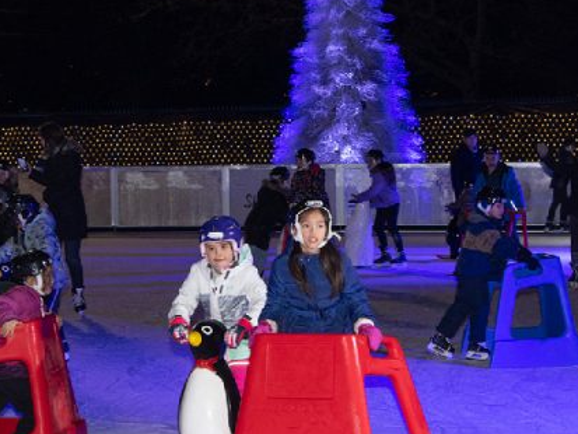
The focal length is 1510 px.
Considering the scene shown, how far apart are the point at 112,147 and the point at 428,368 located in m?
22.2

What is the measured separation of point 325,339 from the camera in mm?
6055

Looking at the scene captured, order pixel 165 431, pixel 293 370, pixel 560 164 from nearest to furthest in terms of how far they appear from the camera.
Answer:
pixel 293 370
pixel 165 431
pixel 560 164

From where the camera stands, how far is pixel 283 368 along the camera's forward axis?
608 cm

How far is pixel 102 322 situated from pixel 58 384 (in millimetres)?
6112

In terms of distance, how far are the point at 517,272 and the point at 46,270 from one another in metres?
4.01

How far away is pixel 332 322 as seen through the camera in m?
6.64

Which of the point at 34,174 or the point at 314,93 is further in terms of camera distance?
the point at 314,93

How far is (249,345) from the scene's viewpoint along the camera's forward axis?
267 inches

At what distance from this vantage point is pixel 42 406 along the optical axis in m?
6.80

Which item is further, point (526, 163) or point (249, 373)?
point (526, 163)

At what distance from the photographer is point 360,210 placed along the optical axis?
60.2ft

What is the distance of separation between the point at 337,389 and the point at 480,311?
4.62 m

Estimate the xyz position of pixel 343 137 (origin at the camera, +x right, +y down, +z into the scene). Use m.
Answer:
(1.01, -1.47, 28.02)

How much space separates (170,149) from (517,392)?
22742mm

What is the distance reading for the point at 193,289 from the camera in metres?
6.84

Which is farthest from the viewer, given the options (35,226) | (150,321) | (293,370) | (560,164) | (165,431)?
(560,164)

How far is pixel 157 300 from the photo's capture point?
49.5ft

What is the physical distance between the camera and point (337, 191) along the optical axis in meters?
27.0

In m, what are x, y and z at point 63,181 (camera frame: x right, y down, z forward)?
(-2.00, -0.32, 13.52)

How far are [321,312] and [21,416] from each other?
1699 millimetres

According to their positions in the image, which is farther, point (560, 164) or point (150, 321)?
point (560, 164)

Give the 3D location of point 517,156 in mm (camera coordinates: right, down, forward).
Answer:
(4405, -1175, 29124)
